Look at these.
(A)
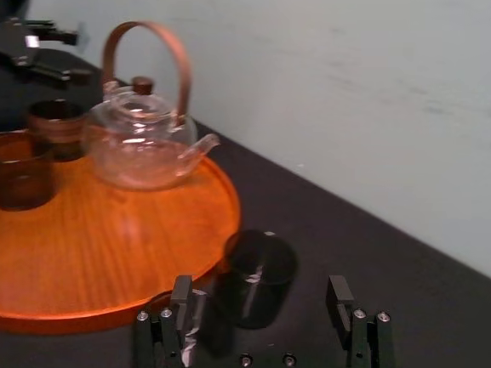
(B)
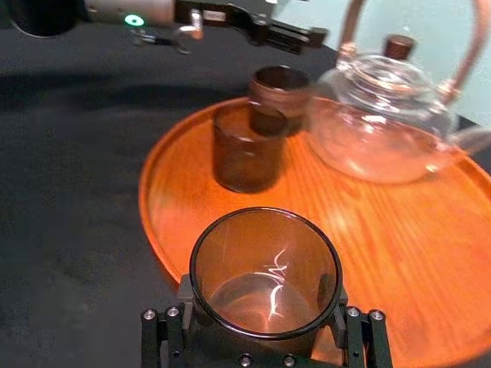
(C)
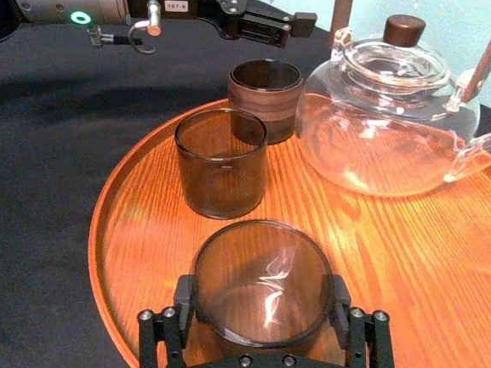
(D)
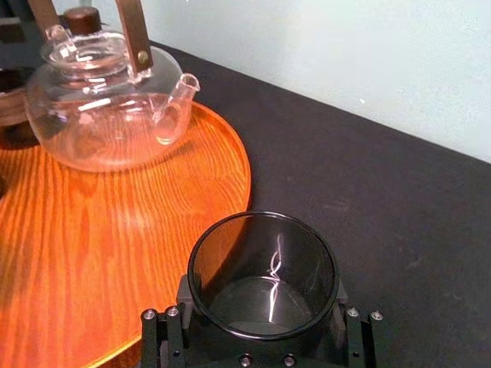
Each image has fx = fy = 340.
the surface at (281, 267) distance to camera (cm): 19.2
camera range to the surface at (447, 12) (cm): 28.2
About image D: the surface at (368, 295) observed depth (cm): 21.0
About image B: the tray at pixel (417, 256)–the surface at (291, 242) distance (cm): 13.9
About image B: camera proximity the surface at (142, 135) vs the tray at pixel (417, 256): tray at pixel (417, 256)
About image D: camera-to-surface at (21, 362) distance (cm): 18.2
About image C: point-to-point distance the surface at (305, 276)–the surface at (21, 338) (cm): 16.8
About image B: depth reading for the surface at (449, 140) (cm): 29.9
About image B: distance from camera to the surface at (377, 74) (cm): 30.6
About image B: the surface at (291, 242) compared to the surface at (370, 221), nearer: surface at (291, 242)
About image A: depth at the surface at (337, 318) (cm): 15.6
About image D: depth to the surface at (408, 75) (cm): 33.1
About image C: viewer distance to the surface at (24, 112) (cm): 38.1
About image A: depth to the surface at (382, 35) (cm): 43.2
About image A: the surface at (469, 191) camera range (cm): 42.9
